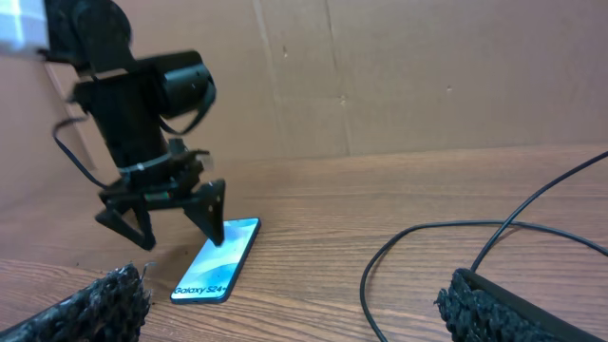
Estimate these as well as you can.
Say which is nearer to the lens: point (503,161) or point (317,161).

point (503,161)

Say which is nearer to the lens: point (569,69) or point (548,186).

point (548,186)

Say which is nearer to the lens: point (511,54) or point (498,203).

point (498,203)

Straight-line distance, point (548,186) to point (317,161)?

39.5cm

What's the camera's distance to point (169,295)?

38.0cm

